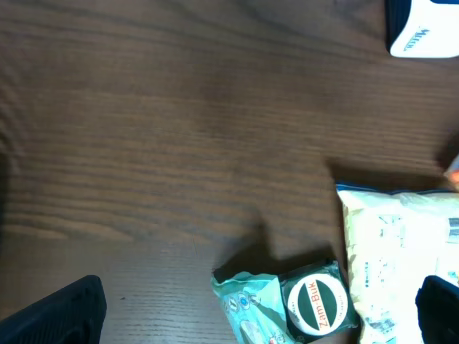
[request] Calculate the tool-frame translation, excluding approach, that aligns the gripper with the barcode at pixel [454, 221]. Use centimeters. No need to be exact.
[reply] Right: 18 cm, down: 9 cm.
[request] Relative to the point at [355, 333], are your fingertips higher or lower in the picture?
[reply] Higher.
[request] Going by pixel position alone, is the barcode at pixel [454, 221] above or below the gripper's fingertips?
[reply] Above.
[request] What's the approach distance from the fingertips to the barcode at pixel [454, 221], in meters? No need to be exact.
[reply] 0.18 m.
